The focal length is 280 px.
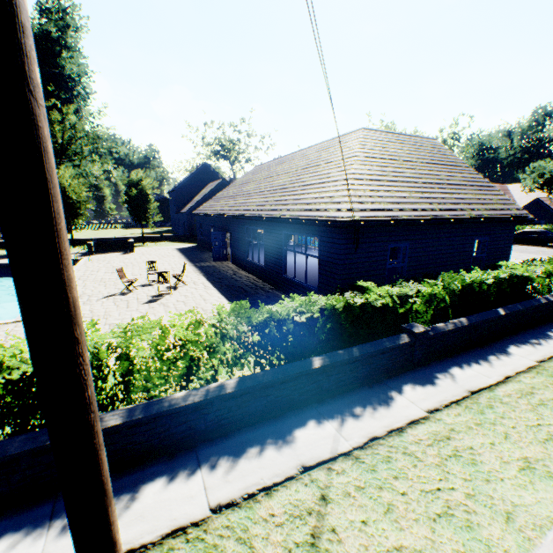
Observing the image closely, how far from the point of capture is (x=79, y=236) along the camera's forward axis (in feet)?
138

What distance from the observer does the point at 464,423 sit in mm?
4945

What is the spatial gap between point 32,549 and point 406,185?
13.3 m

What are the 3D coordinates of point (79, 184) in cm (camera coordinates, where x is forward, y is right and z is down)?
(2826, -1965, -924)

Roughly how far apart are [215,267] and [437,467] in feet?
54.7

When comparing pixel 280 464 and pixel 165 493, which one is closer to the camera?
pixel 165 493

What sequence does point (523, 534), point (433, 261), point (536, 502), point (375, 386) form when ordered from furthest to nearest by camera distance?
point (433, 261)
point (375, 386)
point (536, 502)
point (523, 534)

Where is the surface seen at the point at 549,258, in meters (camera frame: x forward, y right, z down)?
(11.22, 10.95, -0.74)

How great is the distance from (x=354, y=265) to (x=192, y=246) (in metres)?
24.1

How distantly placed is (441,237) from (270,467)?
34.4 ft

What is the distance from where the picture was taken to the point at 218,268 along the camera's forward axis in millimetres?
18774

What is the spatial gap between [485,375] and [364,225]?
4.91 metres

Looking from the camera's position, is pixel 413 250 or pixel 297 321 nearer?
pixel 297 321

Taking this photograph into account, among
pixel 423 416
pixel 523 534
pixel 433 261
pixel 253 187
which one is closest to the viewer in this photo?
pixel 523 534

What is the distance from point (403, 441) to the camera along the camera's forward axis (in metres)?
4.56

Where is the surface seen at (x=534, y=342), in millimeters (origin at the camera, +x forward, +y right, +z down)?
(7953, 7336, 1848)

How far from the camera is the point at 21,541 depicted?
10.6 ft

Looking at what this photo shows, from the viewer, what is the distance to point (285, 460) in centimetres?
425

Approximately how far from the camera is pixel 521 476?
12.9 ft

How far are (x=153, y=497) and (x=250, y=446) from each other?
57.2 inches

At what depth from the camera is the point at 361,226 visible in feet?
28.5

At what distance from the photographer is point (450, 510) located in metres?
3.51

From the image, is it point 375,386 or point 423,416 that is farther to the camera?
point 375,386
